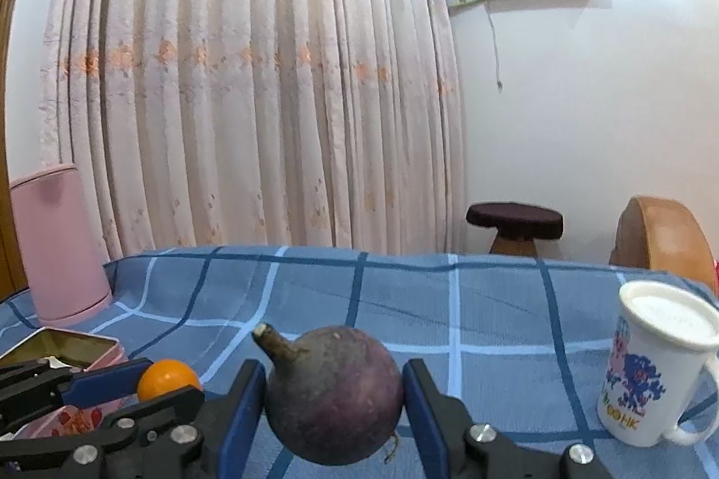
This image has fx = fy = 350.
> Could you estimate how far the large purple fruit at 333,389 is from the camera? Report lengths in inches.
Roughly 3.8 inches
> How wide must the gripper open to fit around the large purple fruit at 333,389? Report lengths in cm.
Roughly 4.4 centimeters
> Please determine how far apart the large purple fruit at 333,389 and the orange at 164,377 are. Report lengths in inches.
Roughly 4.1 inches
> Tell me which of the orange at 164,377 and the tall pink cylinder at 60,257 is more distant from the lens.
The tall pink cylinder
